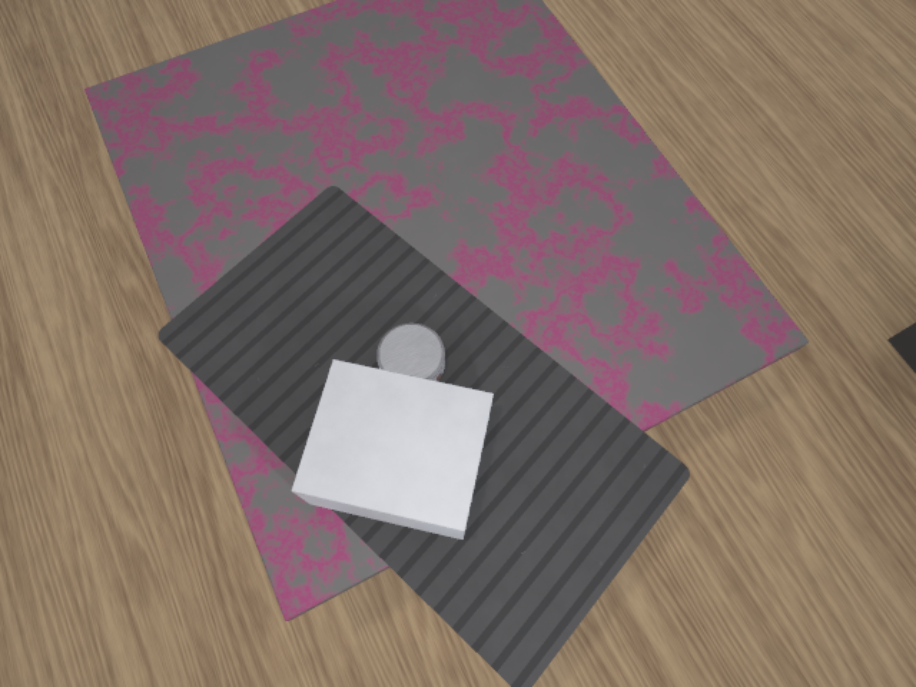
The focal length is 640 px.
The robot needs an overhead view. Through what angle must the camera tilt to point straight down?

22 degrees.

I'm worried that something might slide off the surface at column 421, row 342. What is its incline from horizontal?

0 degrees.

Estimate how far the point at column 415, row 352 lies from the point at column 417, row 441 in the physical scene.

14.1 centimeters.

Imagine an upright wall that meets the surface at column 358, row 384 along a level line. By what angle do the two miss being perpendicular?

0 degrees.

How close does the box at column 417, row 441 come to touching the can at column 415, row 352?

0.7 centimeters.

